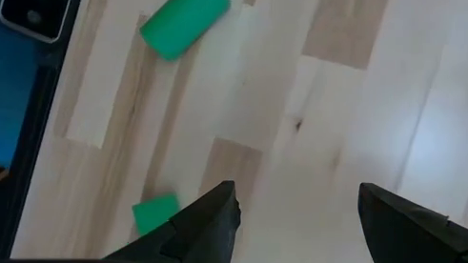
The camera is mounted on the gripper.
<question>With image rows numbered from the top starting at zero, is the row number of the green cylinder @ (185, 13) smaller than that of the smaller green block @ (154, 213)?</question>
<answer>yes</answer>
<question>If objects were handed over in order from the top of the image to the bottom, which of the smaller green block @ (154, 213) or the green cylinder @ (185, 13) would be handed over last?</question>
<answer>the smaller green block</answer>
<question>If I nudge the green cylinder @ (185, 13) horizontally to decrease its separation from the gripper, does it move left or right?</question>
<answer>right</answer>
